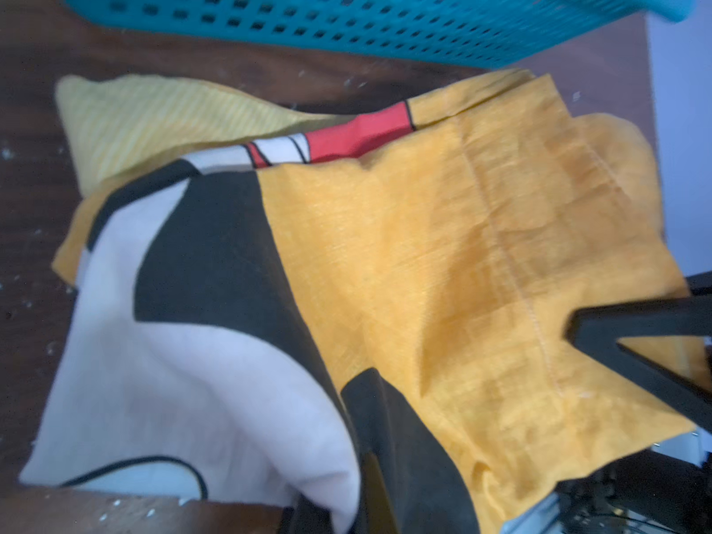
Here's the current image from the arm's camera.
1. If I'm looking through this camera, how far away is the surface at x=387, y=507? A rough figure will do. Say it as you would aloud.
Seven centimetres
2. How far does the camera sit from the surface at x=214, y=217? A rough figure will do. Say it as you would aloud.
Ten centimetres
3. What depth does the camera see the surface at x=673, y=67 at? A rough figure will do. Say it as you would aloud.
Forty-four centimetres
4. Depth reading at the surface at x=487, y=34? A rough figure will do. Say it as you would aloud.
Eighteen centimetres
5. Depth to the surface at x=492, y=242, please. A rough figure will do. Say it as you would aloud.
Sixteen centimetres
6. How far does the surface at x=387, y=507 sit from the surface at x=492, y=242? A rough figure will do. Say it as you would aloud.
Thirteen centimetres
